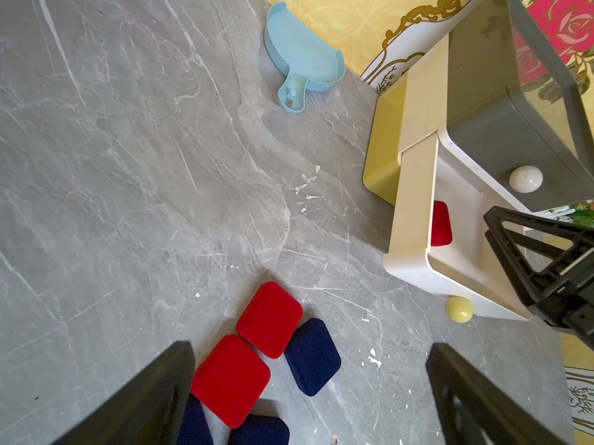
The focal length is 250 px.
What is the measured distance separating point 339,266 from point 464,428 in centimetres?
26.5

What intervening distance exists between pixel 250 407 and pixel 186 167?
23.6 cm

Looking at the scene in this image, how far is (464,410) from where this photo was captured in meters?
0.076

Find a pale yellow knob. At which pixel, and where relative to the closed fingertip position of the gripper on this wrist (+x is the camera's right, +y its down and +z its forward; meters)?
[459,309], offset (0.175, 0.041, 0.172)

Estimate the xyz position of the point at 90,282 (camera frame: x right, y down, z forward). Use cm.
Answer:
(-17.6, 4.8, 22.1)

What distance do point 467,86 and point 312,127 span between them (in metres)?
0.201

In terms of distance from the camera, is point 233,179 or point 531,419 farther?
point 233,179

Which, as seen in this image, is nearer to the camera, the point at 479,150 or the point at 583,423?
the point at 479,150

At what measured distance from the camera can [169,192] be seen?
265 mm

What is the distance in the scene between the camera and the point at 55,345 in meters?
0.204

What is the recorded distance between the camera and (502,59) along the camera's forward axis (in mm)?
245

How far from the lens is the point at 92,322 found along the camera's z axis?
216 millimetres

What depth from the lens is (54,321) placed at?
206 millimetres

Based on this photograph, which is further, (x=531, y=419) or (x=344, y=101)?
(x=344, y=101)

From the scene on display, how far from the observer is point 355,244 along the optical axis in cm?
36.5

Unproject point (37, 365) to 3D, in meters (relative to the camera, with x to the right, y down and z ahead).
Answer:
(-0.194, 0.100, 0.197)

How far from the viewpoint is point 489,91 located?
243 millimetres

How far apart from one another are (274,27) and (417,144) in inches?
10.90
